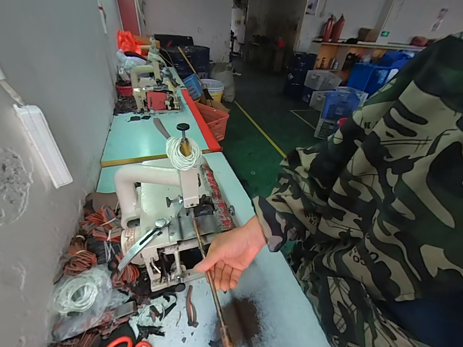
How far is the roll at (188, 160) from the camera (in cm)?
39.1
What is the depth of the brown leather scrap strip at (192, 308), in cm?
46.9
